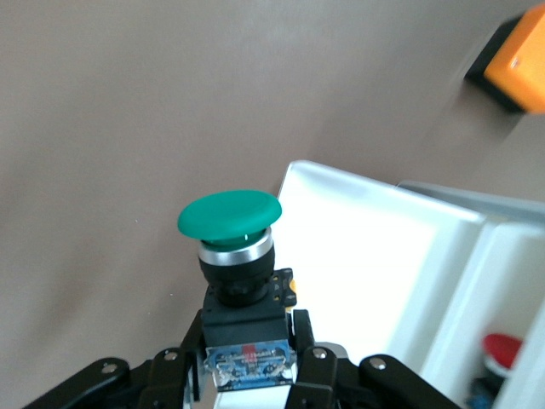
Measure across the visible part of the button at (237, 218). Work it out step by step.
True span ≈ 4.0 cm
Opposite edges: (178, 218), (278, 218)
Span in pixels = 278 − 178 = 100 px
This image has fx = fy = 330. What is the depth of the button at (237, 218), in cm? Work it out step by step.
Depth = focal length × true span / span in pixels = 330 × 4.0 / 100 = 13.2 cm
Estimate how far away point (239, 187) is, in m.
0.370
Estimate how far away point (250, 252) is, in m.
0.123
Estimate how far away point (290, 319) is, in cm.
14.1
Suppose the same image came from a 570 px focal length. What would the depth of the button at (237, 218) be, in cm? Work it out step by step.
Depth = focal length × true span / span in pixels = 570 × 4.0 / 100 = 22.8 cm
